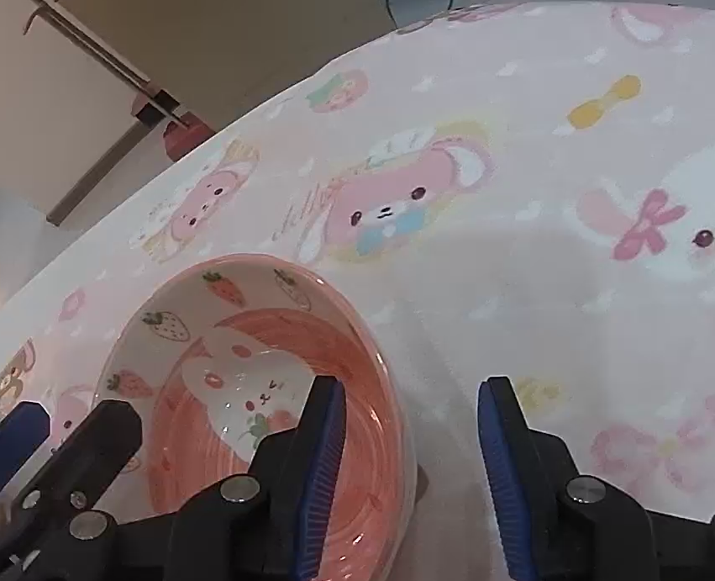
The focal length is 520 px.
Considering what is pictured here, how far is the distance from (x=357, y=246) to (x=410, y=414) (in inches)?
2.77

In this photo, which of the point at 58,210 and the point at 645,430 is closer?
the point at 645,430

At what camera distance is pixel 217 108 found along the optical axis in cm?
113.5

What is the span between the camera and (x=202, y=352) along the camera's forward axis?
17.6 cm

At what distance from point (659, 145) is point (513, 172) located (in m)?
0.06

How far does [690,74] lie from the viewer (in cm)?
15.9

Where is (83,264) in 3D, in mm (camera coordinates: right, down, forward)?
(-179, -14, 303)

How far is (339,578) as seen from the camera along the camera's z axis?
0.460ft

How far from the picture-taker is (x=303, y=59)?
1.10 metres

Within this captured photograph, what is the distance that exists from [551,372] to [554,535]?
0.301 ft

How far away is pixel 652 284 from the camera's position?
0.15 meters

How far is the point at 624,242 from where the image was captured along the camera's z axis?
15.6cm

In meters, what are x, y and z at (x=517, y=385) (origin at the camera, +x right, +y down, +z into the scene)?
(0.051, 0.031, 0.160)

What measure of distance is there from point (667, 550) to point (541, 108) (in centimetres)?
17.0

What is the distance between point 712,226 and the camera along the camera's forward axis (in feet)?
0.47

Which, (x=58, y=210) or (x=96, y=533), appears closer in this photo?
(x=96, y=533)
